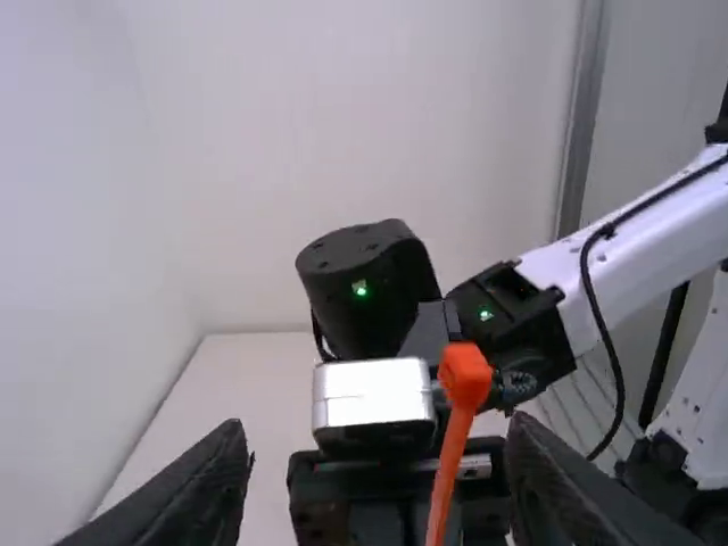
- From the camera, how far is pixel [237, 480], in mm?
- 86mm
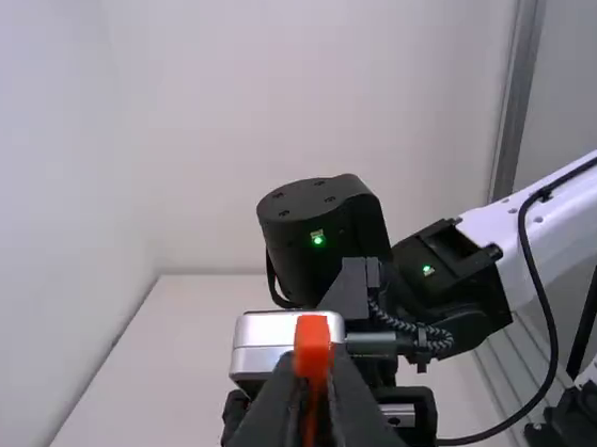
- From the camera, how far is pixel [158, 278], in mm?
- 1019mm
